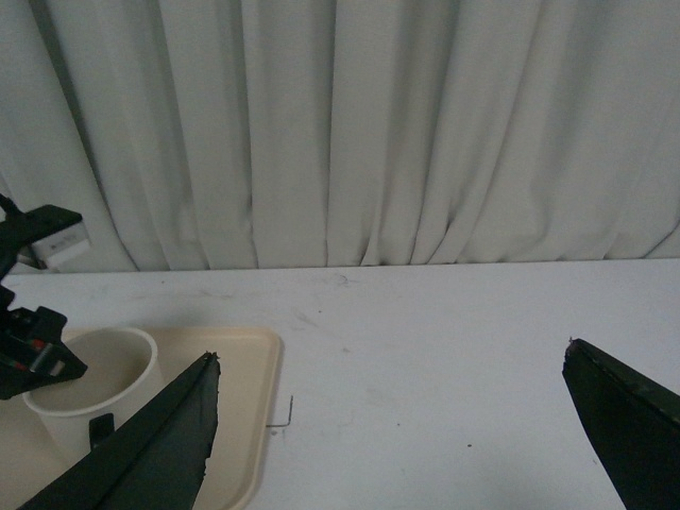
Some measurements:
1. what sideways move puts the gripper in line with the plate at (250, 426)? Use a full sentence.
The TCP must translate sideways to align with the plate at (250, 426), by 3.6 inches left.
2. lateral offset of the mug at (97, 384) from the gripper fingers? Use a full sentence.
The left/right gap between the gripper fingers and the mug at (97, 384) measures 9.2 inches left.
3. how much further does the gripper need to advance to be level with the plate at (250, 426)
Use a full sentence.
The gripper's remaining advance to be level with the plate at (250, 426) is 7.1 inches.
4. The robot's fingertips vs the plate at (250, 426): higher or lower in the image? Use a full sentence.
The robot's fingertips are higher in the image.
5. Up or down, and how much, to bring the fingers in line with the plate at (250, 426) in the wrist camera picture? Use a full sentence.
In gripper coordinates, the vertical delta from the gripper's pointing axis to the plate at (250, 426) is 10.0 inches down.
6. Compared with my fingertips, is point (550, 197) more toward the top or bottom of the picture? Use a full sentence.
Point (550, 197) is closer to the top edge than the fingertips.
